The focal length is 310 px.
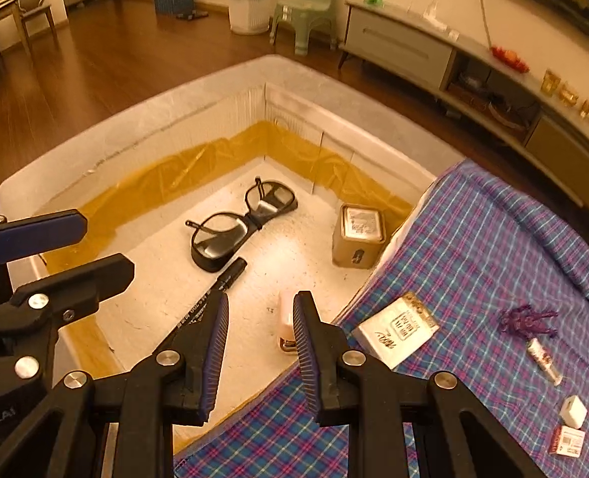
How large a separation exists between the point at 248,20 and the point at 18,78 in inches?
82.68

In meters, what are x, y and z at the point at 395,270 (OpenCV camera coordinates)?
(0.118, 0.038, 0.345)

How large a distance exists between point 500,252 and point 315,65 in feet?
5.51

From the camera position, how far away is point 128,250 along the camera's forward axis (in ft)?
1.04

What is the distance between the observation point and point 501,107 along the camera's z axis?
120.7 centimetres

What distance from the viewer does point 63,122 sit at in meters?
1.22

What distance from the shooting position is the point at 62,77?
5.039 ft

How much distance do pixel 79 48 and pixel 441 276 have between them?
308.3cm

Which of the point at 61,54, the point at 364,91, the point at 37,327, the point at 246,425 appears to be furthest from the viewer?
the point at 61,54

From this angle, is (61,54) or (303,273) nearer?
(303,273)

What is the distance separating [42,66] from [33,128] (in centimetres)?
125.0

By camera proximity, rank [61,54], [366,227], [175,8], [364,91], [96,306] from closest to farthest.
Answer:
[96,306]
[366,227]
[364,91]
[61,54]
[175,8]

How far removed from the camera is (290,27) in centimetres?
169.3

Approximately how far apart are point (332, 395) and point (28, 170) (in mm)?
584

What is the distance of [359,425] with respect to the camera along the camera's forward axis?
0.06 m

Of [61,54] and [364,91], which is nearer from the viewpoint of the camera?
[364,91]

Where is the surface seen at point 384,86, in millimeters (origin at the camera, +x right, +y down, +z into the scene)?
(539, -865, 1577)

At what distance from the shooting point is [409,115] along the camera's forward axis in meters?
1.42

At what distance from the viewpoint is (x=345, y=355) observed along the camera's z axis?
3.30 inches

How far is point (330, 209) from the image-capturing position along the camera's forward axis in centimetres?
38.4

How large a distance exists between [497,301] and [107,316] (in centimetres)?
45.4

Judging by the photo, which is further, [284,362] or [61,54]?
[61,54]

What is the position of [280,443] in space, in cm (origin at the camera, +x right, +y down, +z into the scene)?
(-0.7, 18.0, 22.9)
